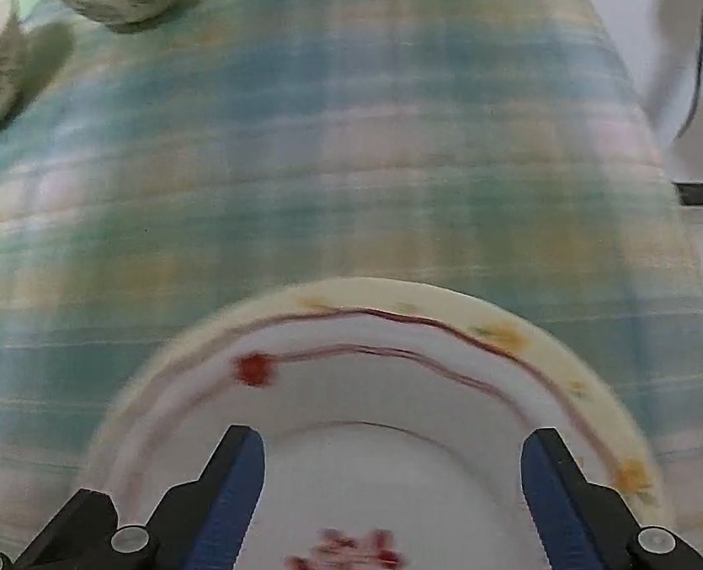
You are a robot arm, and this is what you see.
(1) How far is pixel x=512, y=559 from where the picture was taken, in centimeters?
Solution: 14.7 centimeters
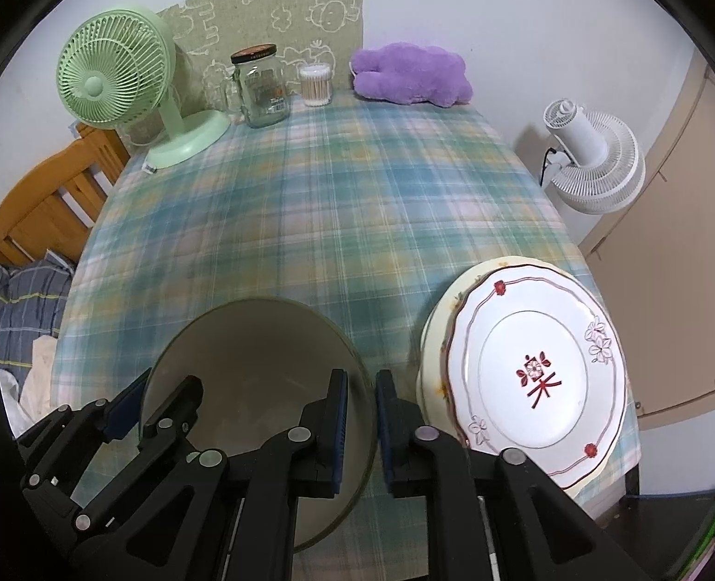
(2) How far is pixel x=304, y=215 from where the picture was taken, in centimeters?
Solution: 29.8 centimeters
